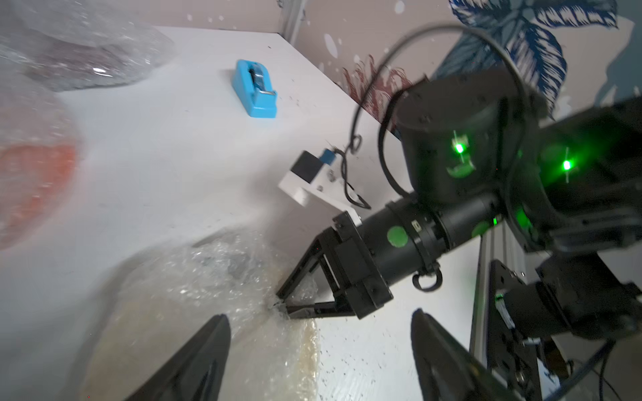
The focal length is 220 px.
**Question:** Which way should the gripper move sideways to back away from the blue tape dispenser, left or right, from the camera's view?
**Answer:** right

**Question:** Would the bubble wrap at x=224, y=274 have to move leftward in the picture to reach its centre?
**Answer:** no

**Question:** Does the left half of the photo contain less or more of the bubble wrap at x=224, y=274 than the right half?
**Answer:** more

